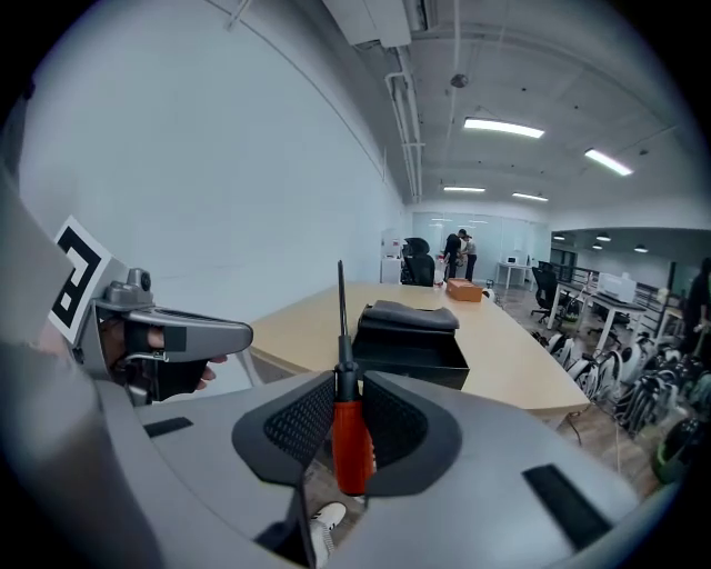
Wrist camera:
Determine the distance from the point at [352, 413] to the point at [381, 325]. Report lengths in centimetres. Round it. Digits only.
34
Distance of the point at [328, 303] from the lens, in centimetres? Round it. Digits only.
83
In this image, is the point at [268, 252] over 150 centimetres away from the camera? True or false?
False.
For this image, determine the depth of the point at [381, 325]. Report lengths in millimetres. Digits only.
428
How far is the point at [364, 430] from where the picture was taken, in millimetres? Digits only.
94
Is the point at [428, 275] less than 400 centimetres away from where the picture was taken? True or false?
True.
